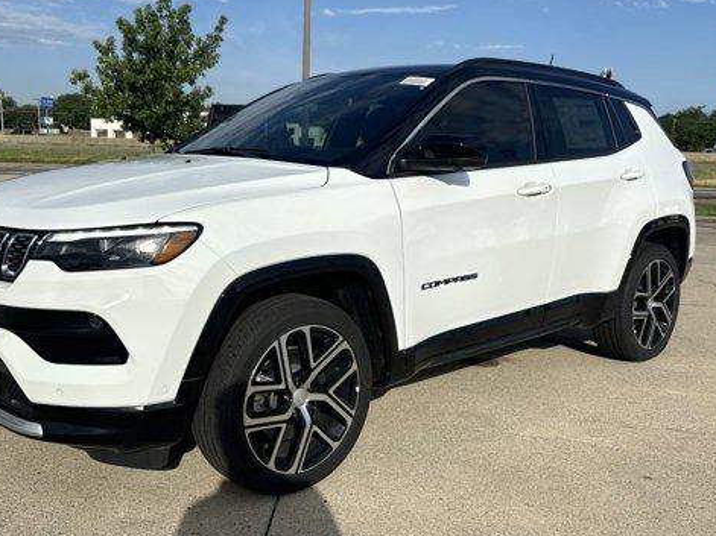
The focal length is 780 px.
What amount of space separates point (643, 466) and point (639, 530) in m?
0.63

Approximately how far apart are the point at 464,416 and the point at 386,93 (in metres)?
1.73

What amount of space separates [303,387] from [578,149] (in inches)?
91.5

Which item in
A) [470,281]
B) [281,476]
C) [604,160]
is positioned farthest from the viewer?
[604,160]

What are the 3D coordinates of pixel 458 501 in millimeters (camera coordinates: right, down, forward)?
(410, 961, 3202)

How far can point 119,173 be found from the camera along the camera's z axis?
3.35 metres

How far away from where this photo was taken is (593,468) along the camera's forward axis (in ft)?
11.7

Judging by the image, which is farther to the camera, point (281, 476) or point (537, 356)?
point (537, 356)

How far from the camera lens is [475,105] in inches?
154

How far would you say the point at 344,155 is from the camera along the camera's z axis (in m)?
3.44

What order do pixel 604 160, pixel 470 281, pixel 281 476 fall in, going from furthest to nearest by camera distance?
pixel 604 160 → pixel 470 281 → pixel 281 476

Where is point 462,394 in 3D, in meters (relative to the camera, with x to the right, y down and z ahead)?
(0.60, 0.72, 4.46)

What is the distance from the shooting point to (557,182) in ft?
13.8

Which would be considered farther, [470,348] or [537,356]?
[537,356]

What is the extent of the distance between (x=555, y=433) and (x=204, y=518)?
1.87m

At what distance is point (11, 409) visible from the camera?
278 centimetres

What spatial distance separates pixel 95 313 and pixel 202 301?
1.21 feet

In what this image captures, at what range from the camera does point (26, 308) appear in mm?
2611

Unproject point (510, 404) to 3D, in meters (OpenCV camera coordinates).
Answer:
(0.84, 0.76, 4.34)

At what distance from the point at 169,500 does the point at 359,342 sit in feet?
3.32

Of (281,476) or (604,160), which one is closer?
(281,476)

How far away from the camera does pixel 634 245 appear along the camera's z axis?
4.89 meters

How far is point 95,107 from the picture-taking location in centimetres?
2190
